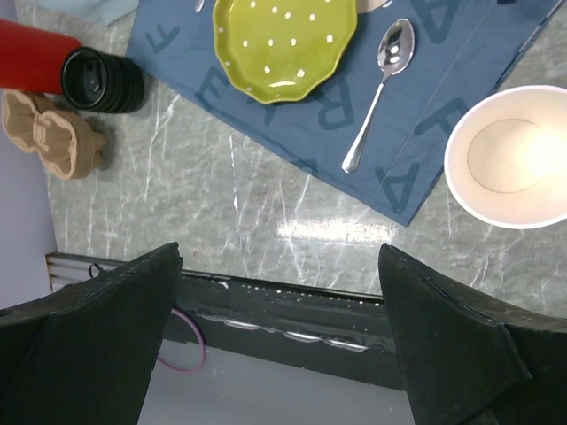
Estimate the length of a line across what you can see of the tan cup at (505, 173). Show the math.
Physical size ≈ 8.6 cm
Edges: (505, 90), (505, 227)
Size in pixels = 227 - 90 = 137 px
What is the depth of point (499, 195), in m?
0.289
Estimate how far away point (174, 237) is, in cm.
59.0
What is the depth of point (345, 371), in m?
0.472
